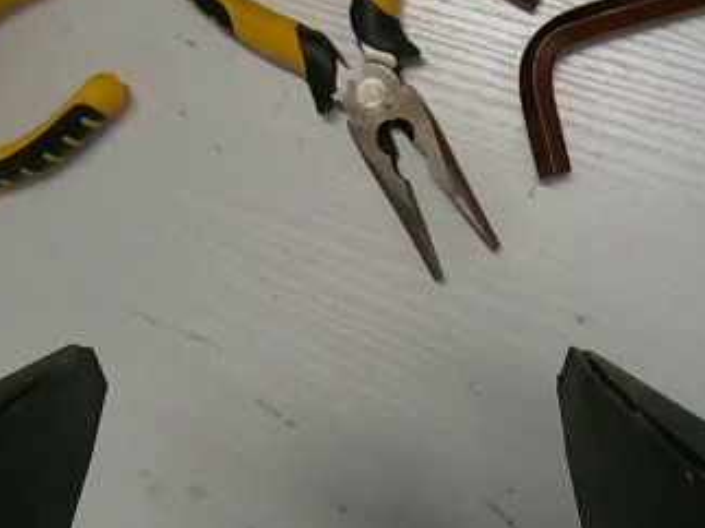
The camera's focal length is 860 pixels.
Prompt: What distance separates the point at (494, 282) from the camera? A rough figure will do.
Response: 0.26 m

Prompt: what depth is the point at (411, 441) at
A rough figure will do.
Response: 0.27 m

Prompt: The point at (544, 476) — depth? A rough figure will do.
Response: 0.26 m

